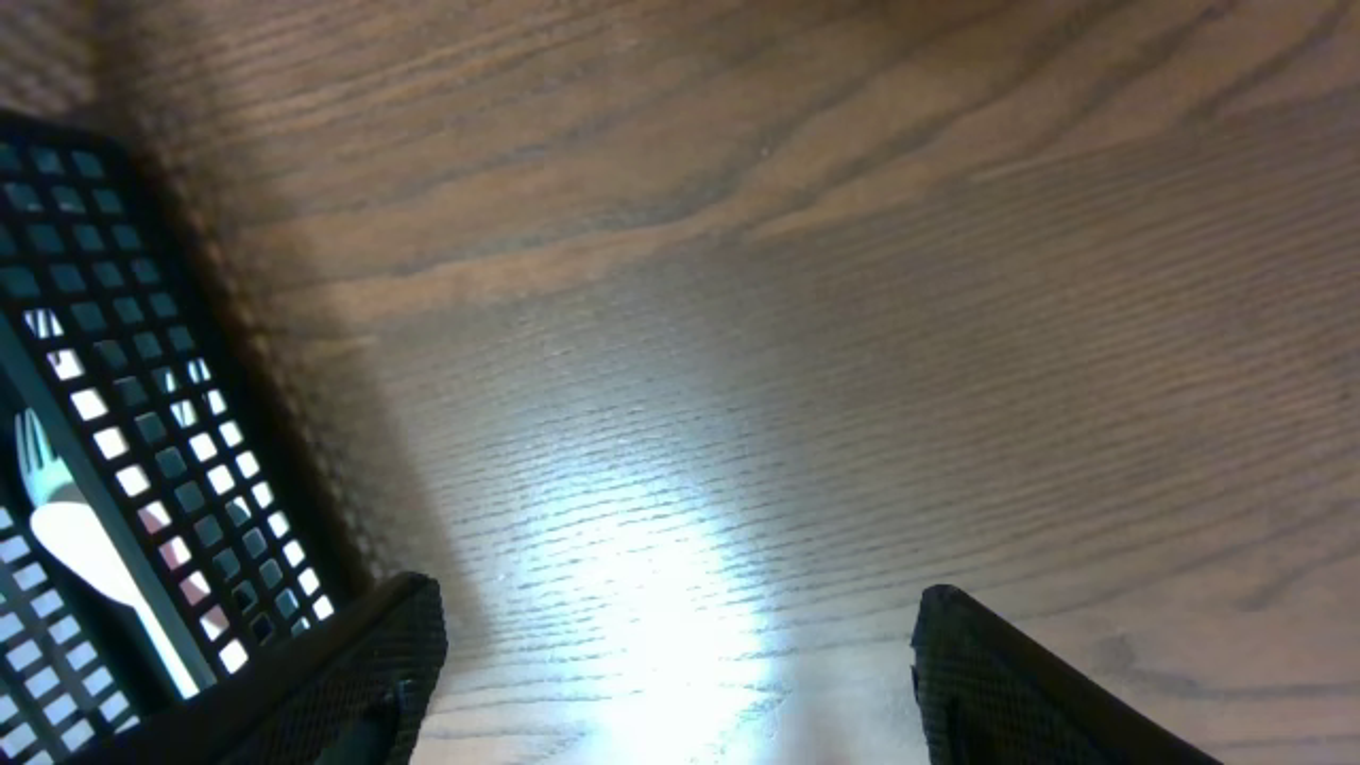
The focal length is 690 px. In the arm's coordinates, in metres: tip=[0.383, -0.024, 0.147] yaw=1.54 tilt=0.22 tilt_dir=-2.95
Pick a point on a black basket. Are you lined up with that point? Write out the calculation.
Black basket: at (130, 379)
Where the gripper would land: (698, 383)
Error right in the picture ≈ -0.174 m
Error up in the picture ≈ 0.010 m
Picture right, in the arm's axes = (cos(yaw), sin(yaw)) = (cos(1.54), sin(1.54)) = (0.031, 1.000)
Picture up, in the arm's axes = (-sin(yaw), cos(yaw)) = (-1.000, 0.031)
Move = error right × picture right + error up × picture up = -0.174 × (0.031, 1.000) + 0.010 × (-1.000, 0.031) = (-0.015, -0.174) m
New position = tip + move = (0.383, -0.024) + (-0.015, -0.174) = (0.368, -0.198) m
Length of the move = √((-0.015)² + (-0.174)²) = 0.175 m
Lined up (within 0.02 m)? 0.175 ≥ 0.02, so no
